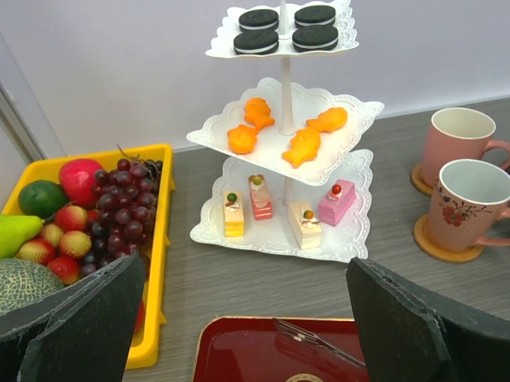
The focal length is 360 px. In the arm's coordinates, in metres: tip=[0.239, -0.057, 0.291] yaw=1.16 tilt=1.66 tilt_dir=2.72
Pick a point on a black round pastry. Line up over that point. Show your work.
Black round pastry: pixel (315, 37)
Spot straight below the gripper: below the image
Offset right in the image ≈ 0.063 m
Offset up in the image ≈ 0.283 m
Image right, in the arm's axes = (cos(yaw), sin(yaw)) = (cos(1.16), sin(1.16)) = (0.399, 0.917)
Image up, in the arm's axes = (-sin(yaw), cos(yaw)) = (-0.917, 0.399)
Move = offset right × image right + offset up × image up = 0.063 × (0.399, 0.917) + 0.283 × (-0.917, 0.399) = (-0.234, 0.171) m
Target = tip + move = (0.239, -0.057) + (-0.234, 0.171) = (0.005, 0.114) m
Length of the move = √((-0.234)² + 0.171²) = 0.290 m
Lined up before the move (within 0.02 m)? 0.290 ≥ 0.02, so no
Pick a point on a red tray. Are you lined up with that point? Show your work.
Red tray: pixel (248, 364)
Spot straight below the gripper: below the image
Offset right in the image ≈ -0.028 m
Offset up in the image ≈ 0.082 m
Image right, in the arm's axes = (cos(yaw), sin(yaw)) = (cos(1.16), sin(1.16)) = (0.399, 0.917)
Image up, in the arm's axes = (-sin(yaw), cos(yaw)) = (-0.917, 0.399)
Move = offset right × image right + offset up × image up = -0.028 × (0.399, 0.917) + 0.082 × (-0.917, 0.399) = (-0.086, 0.007) m
Target = tip + move = (0.239, -0.057) + (-0.086, 0.007) = (0.153, -0.050) m
Length of the move = √((-0.086)² + 0.007²) = 0.086 m
Lined up (within 0.02 m)? 0.086 ≥ 0.02, so no
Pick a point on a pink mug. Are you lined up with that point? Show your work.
Pink mug: pixel (483, 186)
Spot straight below the gripper: below the image
Offset right in the image ≈ 0.272 m
Offset up in the image ≈ 0.252 m
Image right, in the arm's axes = (cos(yaw), sin(yaw)) = (cos(1.16), sin(1.16)) = (0.399, 0.917)
Image up, in the arm's axes = (-sin(yaw), cos(yaw)) = (-0.917, 0.399)
Move = offset right × image right + offset up × image up = 0.272 × (0.399, 0.917) + 0.252 × (-0.917, 0.399) = (-0.123, 0.350) m
Target = tip + move = (0.239, -0.057) + (-0.123, 0.350) = (0.116, 0.293) m
Length of the move = √((-0.123)² + 0.350²) = 0.371 m
Lined up (within 0.02 m)? 0.371 ≥ 0.02, so no
